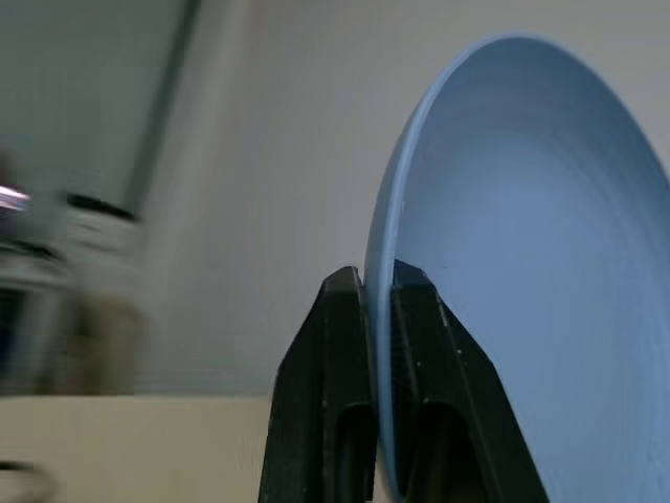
(1) Less than 60 millimeters from the camera: is that where the point at (473, 311) is? Reply YES or NO.
Solution: NO
(2) Find the distance between the point at (575, 306) and the point at (417, 272).
Solution: around 111 millimeters
(3) The blue plate located at (523, 272) and the point at (635, 324): which of them is farther from the lens?
Solution: the point at (635, 324)
(4) When you look at this picture and think about how far things are from the camera, which would you say is nearer, the point at (379, 405) or the point at (512, 152)?
Solution: the point at (379, 405)
